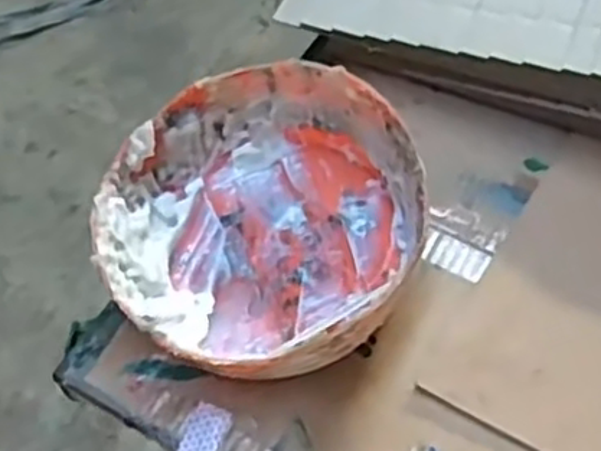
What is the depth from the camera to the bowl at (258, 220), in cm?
47.9
